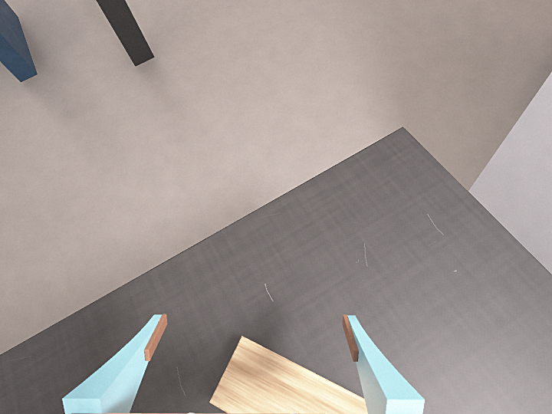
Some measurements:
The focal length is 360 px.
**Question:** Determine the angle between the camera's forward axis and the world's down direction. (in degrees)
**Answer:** around 28°

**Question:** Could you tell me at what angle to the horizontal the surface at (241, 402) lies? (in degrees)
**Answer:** around 0°

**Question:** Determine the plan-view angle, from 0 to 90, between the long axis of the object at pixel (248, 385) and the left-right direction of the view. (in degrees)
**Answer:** around 26°

